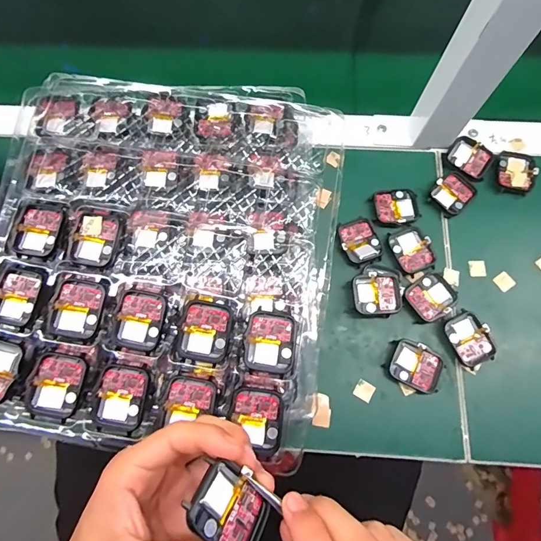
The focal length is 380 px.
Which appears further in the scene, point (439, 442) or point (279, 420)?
point (439, 442)

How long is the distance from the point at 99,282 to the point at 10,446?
986mm

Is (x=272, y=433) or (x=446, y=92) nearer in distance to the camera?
(x=272, y=433)

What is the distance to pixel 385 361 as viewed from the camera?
1.174 feet

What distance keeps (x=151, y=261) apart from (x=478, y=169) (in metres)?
0.341

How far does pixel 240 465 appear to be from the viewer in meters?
0.218

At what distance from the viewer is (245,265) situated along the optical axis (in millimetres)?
309

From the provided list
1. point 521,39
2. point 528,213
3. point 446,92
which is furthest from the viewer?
point 528,213

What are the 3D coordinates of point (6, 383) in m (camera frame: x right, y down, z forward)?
(-0.194, 0.081, 0.282)

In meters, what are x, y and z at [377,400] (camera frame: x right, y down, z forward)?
(0.094, 0.114, 0.350)

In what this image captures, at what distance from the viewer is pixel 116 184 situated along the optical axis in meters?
0.323

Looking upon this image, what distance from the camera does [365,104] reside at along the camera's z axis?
456 mm

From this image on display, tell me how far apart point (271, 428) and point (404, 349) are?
0.481ft

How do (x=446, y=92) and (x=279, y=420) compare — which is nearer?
(x=279, y=420)

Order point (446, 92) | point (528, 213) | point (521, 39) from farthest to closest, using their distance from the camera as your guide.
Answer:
point (528, 213), point (446, 92), point (521, 39)

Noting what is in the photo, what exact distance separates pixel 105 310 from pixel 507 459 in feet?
1.160

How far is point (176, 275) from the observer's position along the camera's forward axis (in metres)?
0.307

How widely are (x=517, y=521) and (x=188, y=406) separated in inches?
38.84

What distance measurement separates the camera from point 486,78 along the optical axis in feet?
1.022

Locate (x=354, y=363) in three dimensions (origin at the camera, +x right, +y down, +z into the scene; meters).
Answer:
(0.077, 0.084, 0.360)

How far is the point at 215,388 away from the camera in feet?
0.946

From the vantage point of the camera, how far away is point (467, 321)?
360mm

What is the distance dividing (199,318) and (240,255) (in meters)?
0.061
